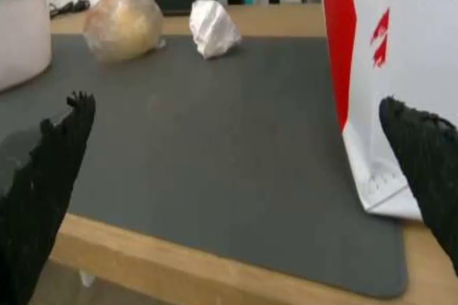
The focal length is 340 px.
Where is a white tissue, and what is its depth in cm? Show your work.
Pixel: (214, 32)
Edges: (194, 37), (228, 15)
Size in the image = √((228 - 194)² + (37 - 15)²) = 40 px
True size ≈ 5.2 cm
Distance = focal length · true size / size in the image = 340 · 5.2 / 40 = 44.2 cm
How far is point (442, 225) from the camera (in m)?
0.092
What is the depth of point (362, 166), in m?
0.200
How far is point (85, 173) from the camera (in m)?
0.257
